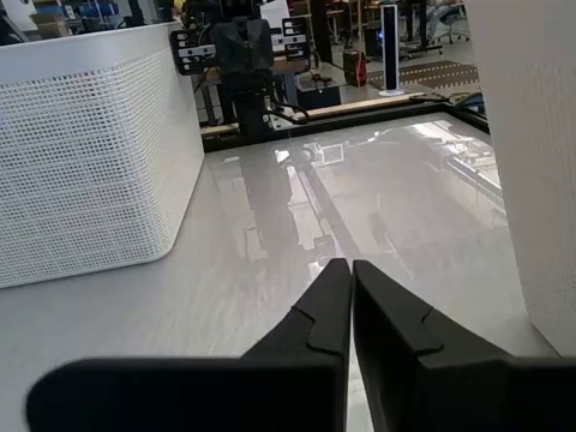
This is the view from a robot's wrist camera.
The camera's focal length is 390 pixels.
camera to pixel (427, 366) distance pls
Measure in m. 0.056 m
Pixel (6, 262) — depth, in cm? 40.4 cm
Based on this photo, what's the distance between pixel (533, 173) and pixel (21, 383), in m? 0.369 m
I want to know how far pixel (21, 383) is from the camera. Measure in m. 0.300 m
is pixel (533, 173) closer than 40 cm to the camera yes
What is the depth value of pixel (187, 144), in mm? 569 mm
